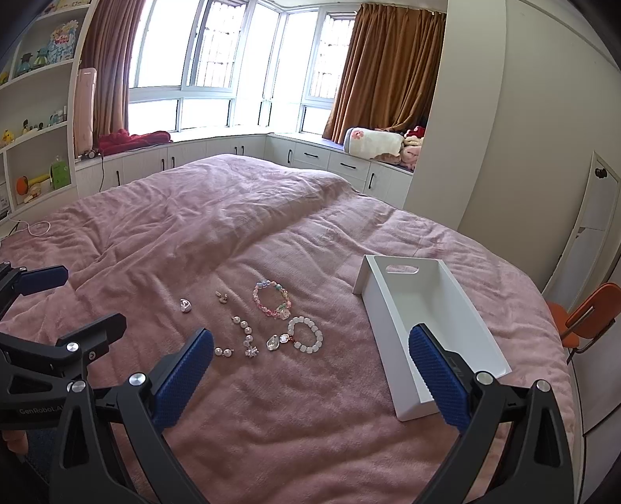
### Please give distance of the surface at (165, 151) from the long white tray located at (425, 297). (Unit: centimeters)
169.5

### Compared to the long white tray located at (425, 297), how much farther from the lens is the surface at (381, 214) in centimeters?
37.0

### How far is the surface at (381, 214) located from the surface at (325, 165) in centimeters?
123.7

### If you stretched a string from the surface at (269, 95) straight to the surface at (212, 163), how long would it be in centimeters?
213.3

